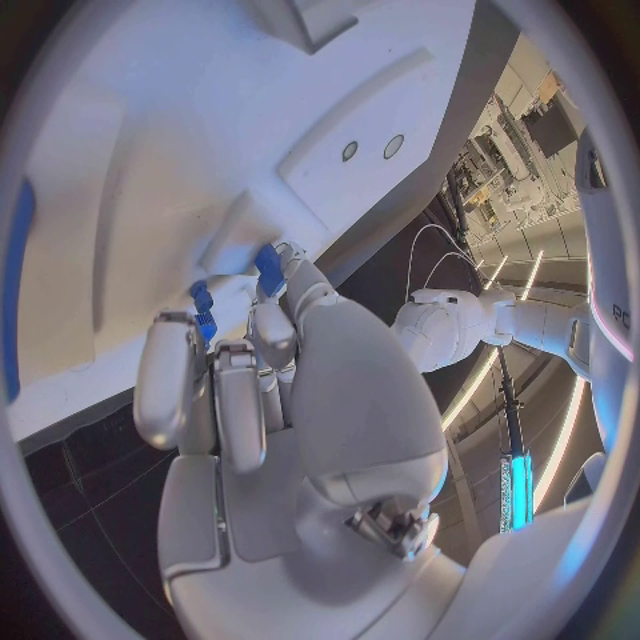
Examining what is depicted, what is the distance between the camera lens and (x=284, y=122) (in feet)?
0.203

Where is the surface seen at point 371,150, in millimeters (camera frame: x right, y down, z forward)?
(40, -95, 101)

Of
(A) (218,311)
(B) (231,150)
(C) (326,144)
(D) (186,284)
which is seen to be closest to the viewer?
(B) (231,150)

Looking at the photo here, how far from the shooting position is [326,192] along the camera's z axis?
11.7 cm

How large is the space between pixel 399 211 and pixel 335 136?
0.309 meters

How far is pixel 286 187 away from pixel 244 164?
3.4cm

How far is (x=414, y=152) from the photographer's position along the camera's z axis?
13.8cm

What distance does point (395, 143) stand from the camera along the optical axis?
10.7 cm

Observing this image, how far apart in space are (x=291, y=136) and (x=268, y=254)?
65 mm

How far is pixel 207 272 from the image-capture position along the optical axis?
103 mm

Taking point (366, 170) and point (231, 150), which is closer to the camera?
point (231, 150)

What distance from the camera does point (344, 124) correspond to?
73 millimetres

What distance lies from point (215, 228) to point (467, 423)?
11.834 feet

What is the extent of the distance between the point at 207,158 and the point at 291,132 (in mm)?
41

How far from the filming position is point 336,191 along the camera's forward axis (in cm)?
12.3

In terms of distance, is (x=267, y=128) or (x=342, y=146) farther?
(x=342, y=146)

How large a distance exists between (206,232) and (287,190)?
5.4 cm

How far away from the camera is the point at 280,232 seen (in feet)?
0.416

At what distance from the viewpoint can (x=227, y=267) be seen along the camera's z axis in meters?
0.114

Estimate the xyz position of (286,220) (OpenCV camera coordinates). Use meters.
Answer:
(-0.020, -0.058, 0.121)

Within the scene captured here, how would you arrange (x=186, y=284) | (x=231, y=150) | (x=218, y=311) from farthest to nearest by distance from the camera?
(x=218, y=311), (x=186, y=284), (x=231, y=150)

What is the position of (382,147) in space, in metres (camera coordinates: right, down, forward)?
(0.050, -0.102, 0.104)

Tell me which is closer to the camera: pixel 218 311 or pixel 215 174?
pixel 215 174
